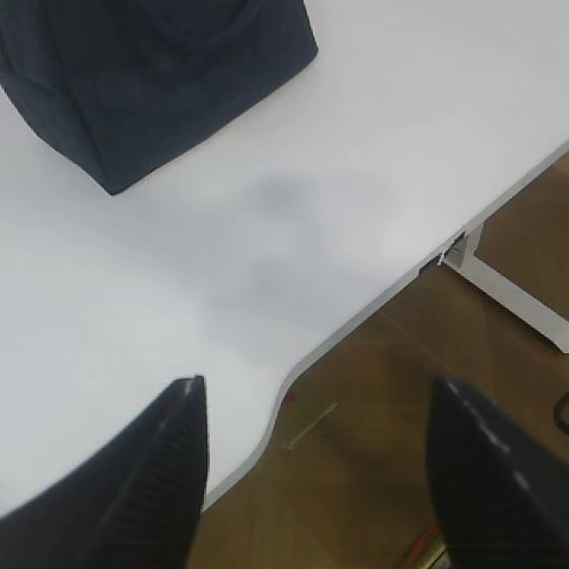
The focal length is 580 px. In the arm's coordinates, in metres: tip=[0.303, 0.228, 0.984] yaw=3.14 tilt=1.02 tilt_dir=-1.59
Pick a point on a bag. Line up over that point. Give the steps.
Bag: at (123, 83)
Where the gripper would land: (304, 567)
Gap right in the picture ≈ -0.105 m
Gap up in the picture ≈ 0.230 m
Picture right, in the arm's axes = (cos(yaw), sin(yaw)) = (cos(3.14), sin(3.14)) = (-1.000, 0.002)
Picture up, in the arm's axes = (-sin(yaw), cos(yaw)) = (-0.002, -1.000)
Move = gap right · picture right + gap up · picture up = -0.105 · (-1.000, 0.002) + 0.230 · (-0.002, -1.000) = (0.105, -0.230) m
New position = tip + move = (0.303, 0.228) + (0.105, -0.230) = (0.408, -0.002) m
Distance to move = √(0.105² + (-0.230)²) = 0.253 m
Lined up to begin with (within 0.02 m)? 0.253 ≥ 0.02, so no
